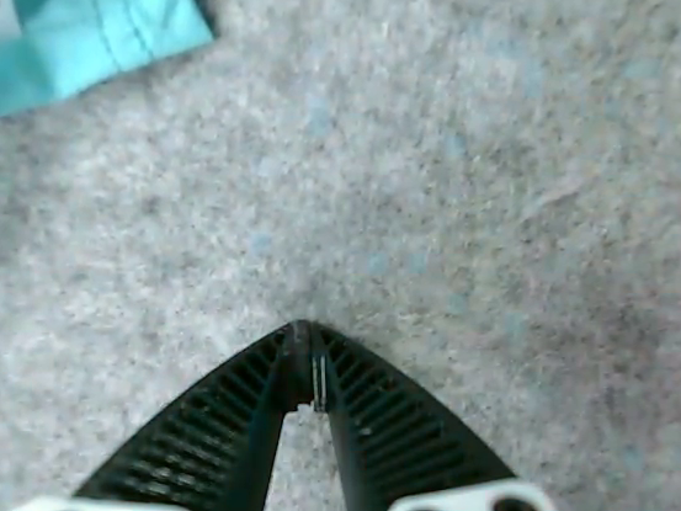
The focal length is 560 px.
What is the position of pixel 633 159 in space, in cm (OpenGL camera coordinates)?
(6.0, 2.0, -11.6)

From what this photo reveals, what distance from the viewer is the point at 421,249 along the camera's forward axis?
4.72 inches

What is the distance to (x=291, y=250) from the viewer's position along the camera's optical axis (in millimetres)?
119

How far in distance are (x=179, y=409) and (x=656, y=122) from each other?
0.108m

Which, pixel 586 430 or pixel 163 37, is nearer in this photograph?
pixel 163 37

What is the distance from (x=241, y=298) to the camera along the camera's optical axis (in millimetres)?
121

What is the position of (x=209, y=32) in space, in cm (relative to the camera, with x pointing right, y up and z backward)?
(-2.5, 4.2, -10.6)

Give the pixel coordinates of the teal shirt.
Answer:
(90, 26)

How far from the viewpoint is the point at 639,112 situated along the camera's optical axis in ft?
0.375

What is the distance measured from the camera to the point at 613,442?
131 mm

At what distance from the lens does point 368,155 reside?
0.115m

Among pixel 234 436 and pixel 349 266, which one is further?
pixel 349 266

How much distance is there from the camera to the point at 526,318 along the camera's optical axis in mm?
124

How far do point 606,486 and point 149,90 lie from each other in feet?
0.441

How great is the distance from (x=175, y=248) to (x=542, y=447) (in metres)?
0.094

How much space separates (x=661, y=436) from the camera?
0.427 feet
